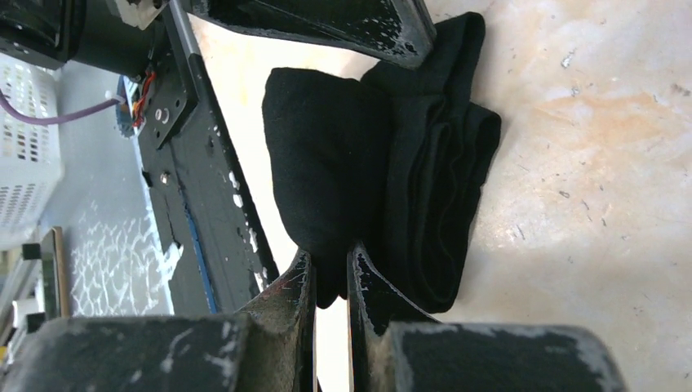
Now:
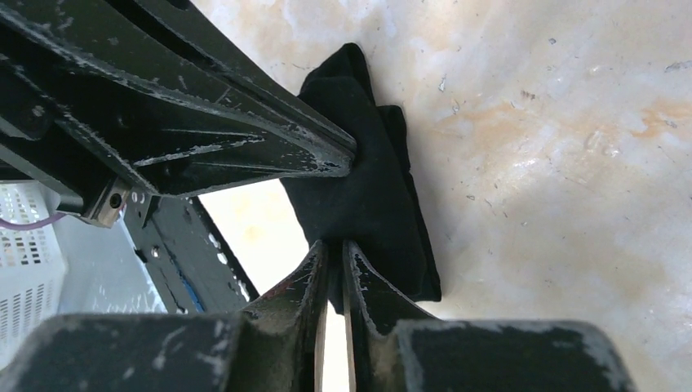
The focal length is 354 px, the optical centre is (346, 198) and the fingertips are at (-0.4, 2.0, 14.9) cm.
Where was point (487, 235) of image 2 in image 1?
[572, 241]
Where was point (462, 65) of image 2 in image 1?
[601, 42]
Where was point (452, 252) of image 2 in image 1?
[522, 251]
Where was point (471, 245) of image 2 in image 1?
[548, 248]
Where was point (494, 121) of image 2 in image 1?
[623, 113]
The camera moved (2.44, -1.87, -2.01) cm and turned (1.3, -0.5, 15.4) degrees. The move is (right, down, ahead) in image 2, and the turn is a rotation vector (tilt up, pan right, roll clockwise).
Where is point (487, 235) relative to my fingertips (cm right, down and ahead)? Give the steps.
Same point in image 1: (572, 241)
Lens distortion: small
Corrected for the turn = (572, 241) rotated by (-1.3, 0.5, -15.4) degrees = (581, 187)
Disparity in x = 581 - 487 = 94 px
Pixels from centre = 581 - 346 = 235 px
Depth = (focal length * move right - pixels from centre * move ahead) / disparity = (354 * 2.44 - 235 * (-2.01)) / 94 = (863.76 - (-472.35)) / 94 = 1336.11 / 94 = 14.2 cm
Right of the camera = (x - centre x) * depth / focal length = (487 - 346) * 14.2 / 354 = 5.7 cm
Down from the camera = (y - centre y) * depth / focal length = (235 - 198) * 14.2 / 354 = 1.5 cm
Offset = (right, down, depth) - fingertips = (5.7, 1.5, 14.2) - (-0.4, 2.0, 14.9) = (6.1, -0.5, -0.7) cm
If I closed now, would that point be between the fingertips? no
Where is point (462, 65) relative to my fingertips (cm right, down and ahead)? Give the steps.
Same point in image 1: (601, 42)
Lens distortion: small
Corrected for the turn = (601, 42) rotated by (-1.3, 0.5, -15.4) degrees = (553, -11)
Disparity in x = 553 - 462 = 91 px
Pixels from centre = 553 - 346 = 207 px
Depth = (focal length * move right - pixels from centre * move ahead) / disparity = (354 * 2.44 - 207 * (-2.01)) / 91 = (863.76 - (-416.07)) / 91 = 1279.83 / 91 = 14.1 cm
Right of the camera = (x - centre x) * depth / focal length = (462 - 346) * 14.1 / 354 = 4.6 cm
Down from the camera = (y - centre y) * depth / focal length = (65 - 198) * 14.1 / 354 = -5.3 cm
Offset = (right, down, depth) - fingertips = (4.6, -5.3, 14.1) - (-0.4, 2.0, 14.9) = (5.0, -7.3, -0.8) cm
If I closed now, would that point be between the fingertips? no
